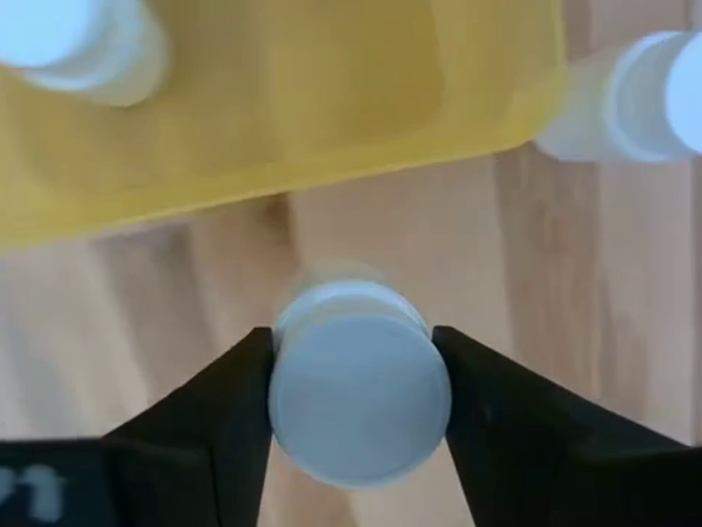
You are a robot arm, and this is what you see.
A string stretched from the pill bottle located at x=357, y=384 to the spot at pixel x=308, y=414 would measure 11mm.
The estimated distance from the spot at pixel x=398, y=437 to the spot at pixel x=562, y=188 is 162mm.
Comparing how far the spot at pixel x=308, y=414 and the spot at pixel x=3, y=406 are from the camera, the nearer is the spot at pixel x=308, y=414.
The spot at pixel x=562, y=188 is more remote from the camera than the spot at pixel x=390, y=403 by 123mm.
